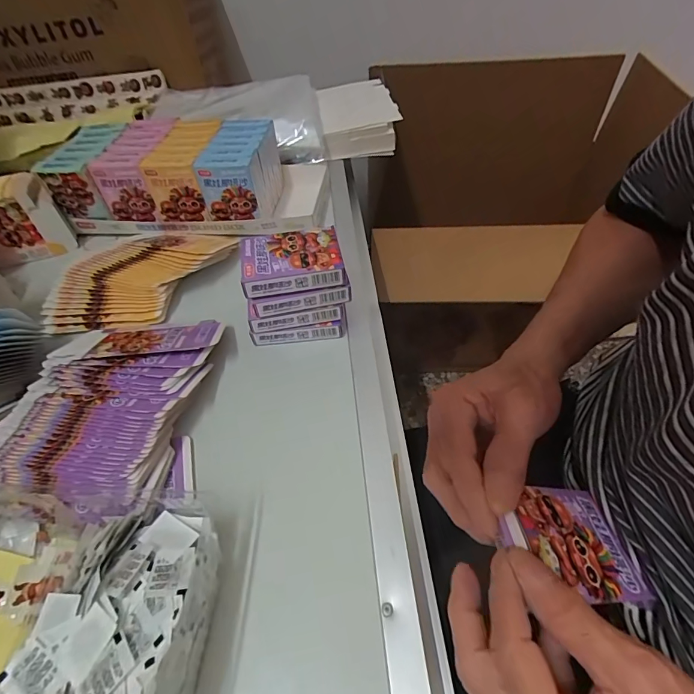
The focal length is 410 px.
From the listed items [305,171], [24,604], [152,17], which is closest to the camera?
[24,604]

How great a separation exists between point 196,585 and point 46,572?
0.135 m

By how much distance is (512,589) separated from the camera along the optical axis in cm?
20.5

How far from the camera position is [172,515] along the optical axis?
0.925 feet

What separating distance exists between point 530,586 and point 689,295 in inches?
6.80

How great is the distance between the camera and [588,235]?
0.377 metres

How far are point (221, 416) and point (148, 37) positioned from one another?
786 mm

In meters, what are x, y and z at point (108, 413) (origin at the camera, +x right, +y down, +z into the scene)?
(-0.193, 0.054, 0.335)

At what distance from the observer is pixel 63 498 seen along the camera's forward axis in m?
0.308

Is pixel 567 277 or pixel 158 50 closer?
pixel 567 277

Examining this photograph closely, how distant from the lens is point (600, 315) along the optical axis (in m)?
0.333

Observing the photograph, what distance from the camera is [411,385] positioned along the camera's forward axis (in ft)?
3.989

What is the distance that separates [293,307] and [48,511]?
0.247 meters

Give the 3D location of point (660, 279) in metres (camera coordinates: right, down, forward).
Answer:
(0.256, -0.055, 0.339)

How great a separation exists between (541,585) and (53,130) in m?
0.944

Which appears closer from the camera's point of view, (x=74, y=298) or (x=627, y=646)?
(x=627, y=646)

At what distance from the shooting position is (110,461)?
31.1 cm

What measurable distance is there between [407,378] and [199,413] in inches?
35.40

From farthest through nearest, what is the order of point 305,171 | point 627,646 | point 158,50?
point 158,50 > point 305,171 > point 627,646

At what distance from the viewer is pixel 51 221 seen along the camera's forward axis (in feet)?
1.735

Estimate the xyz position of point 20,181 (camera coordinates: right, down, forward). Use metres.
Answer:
(-0.397, -0.201, 0.504)

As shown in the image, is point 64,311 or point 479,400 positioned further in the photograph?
point 64,311

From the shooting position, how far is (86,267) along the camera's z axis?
1.556ft
